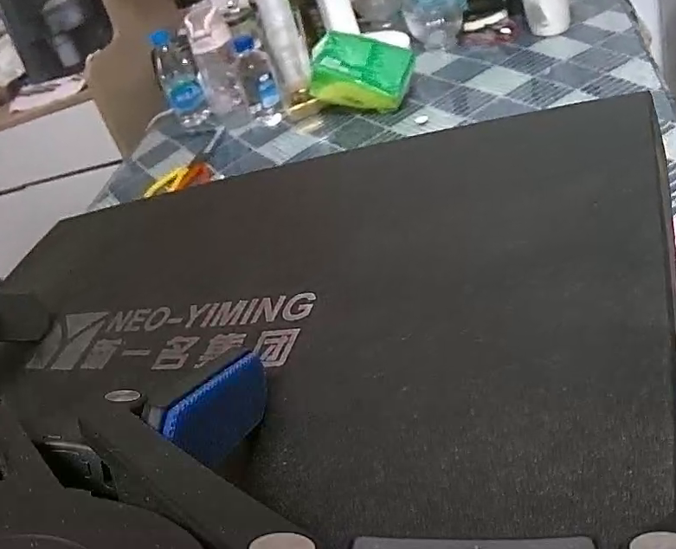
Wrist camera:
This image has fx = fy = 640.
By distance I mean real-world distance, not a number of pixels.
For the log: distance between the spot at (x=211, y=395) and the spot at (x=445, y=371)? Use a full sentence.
The vector from the spot at (x=211, y=395) to the spot at (x=445, y=371) has a length of 50 millimeters.
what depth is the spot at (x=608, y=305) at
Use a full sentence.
The photo places the spot at (x=608, y=305) at a depth of 126 millimeters.
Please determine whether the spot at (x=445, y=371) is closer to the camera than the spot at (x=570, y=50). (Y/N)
Y
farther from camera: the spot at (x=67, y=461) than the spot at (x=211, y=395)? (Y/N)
N
